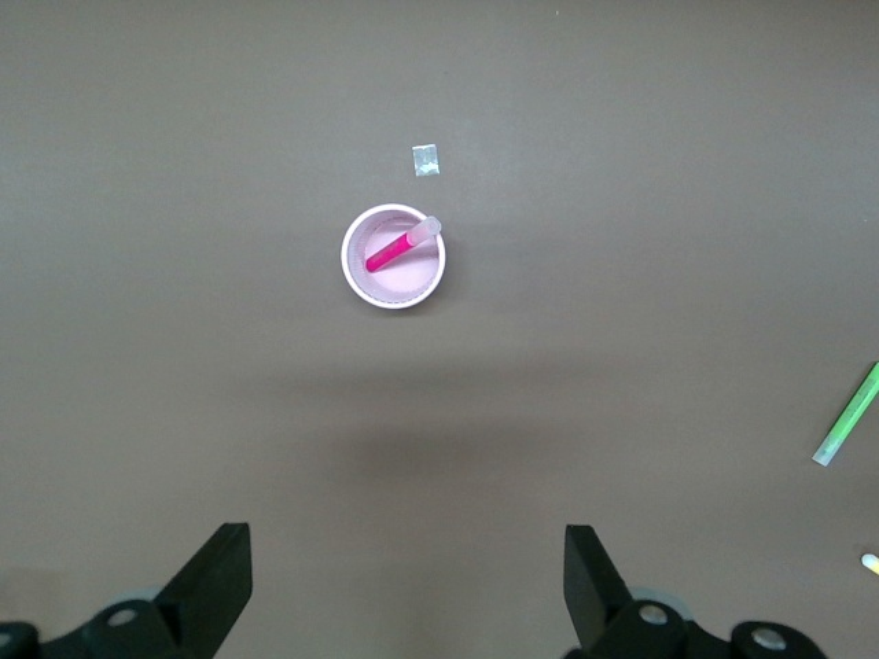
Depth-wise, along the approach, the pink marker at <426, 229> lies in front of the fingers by 29.7 centimeters.
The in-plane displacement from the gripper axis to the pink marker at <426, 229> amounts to 0.5 centimeters to the left and 12.6 centimeters up.
